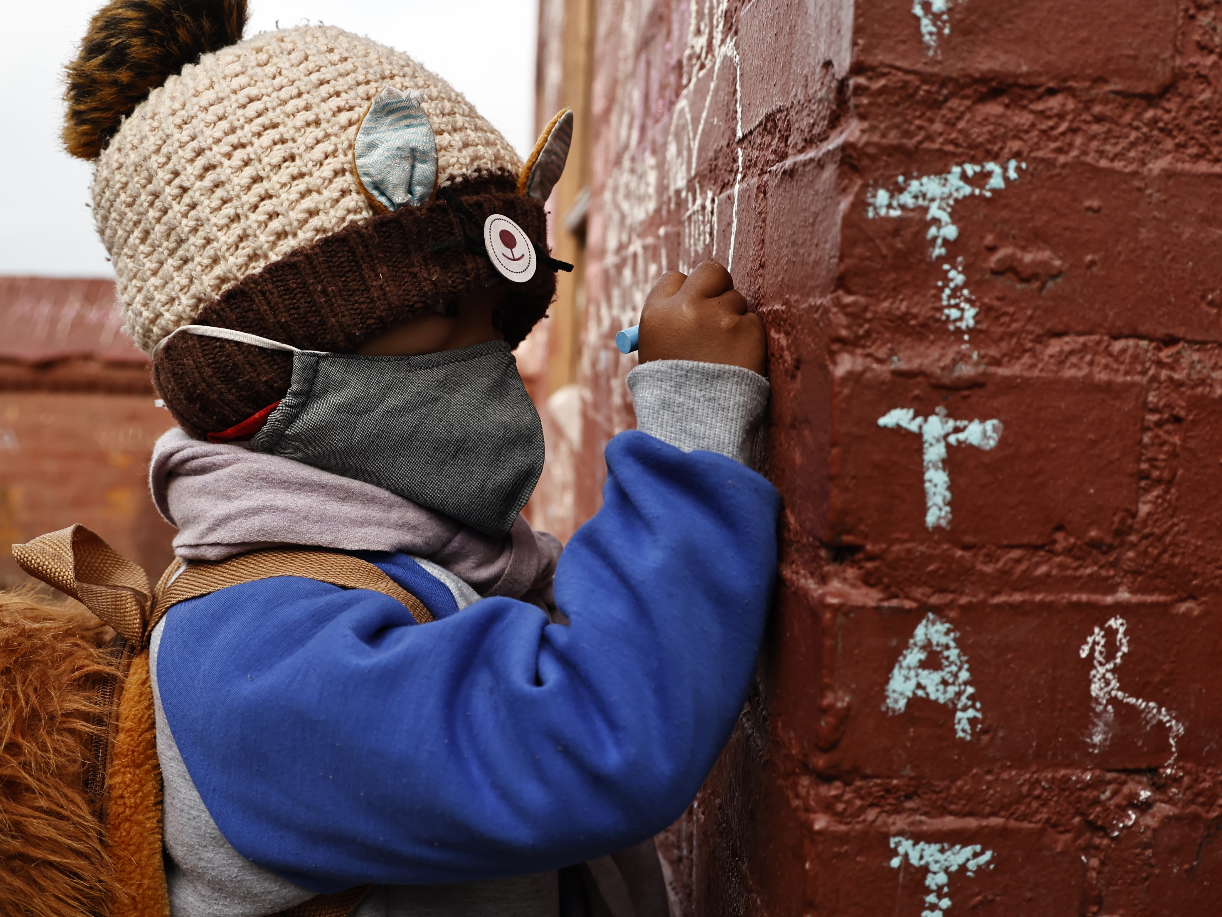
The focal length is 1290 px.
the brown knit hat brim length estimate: 18.9 cm
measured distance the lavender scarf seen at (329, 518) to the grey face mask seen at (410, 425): 5.5 cm
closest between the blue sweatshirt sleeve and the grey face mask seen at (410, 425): the blue sweatshirt sleeve
